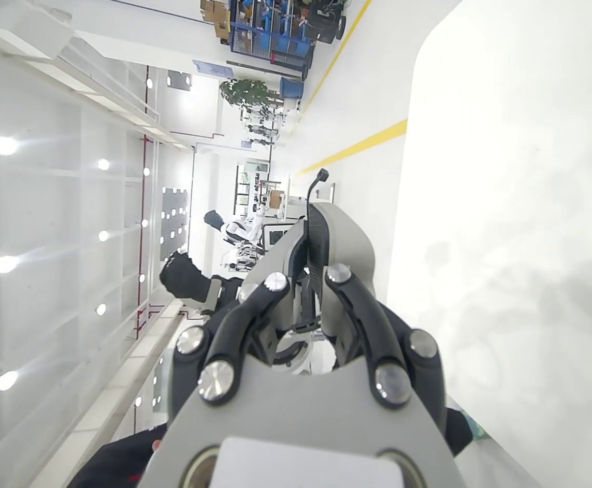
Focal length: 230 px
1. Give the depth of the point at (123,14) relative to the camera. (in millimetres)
The depth is 3648 mm.
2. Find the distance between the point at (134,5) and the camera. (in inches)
About 142.5 in.
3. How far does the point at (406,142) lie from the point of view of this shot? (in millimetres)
It's 440 mm away.
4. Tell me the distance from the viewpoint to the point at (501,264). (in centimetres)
Estimated at 26.7 cm.
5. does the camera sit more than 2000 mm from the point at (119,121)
yes
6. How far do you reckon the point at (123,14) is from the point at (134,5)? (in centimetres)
roughly 25.2 cm
